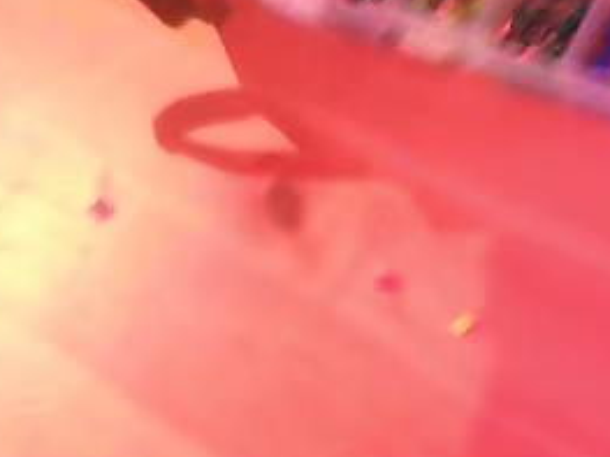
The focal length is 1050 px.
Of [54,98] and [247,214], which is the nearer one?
[247,214]

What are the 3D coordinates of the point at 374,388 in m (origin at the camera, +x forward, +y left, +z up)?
(0.253, -0.017, -0.039)

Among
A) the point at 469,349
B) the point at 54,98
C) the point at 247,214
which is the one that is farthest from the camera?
the point at 54,98

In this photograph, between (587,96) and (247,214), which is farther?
(247,214)

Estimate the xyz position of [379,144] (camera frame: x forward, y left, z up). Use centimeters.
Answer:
(27.9, -2.0, 2.2)

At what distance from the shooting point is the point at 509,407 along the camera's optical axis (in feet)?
0.787

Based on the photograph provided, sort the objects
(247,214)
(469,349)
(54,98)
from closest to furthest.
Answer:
(469,349) < (247,214) < (54,98)

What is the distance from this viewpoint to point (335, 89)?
290mm

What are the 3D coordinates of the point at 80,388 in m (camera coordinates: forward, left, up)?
(0.281, 0.059, -0.043)

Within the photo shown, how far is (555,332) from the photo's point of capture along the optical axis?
243 mm

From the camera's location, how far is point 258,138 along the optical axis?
0.293 metres

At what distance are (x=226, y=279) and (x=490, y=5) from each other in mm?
98

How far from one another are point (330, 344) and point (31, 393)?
8.4 cm

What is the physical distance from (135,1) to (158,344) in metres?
0.110

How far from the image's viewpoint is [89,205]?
304 millimetres

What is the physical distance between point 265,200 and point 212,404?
5.7 cm

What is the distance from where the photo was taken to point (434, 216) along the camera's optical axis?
265 mm

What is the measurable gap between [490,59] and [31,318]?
5.61 inches

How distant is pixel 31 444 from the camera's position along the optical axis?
280mm

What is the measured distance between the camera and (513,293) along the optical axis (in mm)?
250

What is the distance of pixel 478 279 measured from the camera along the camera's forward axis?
255 mm

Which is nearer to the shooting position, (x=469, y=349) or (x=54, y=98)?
(x=469, y=349)
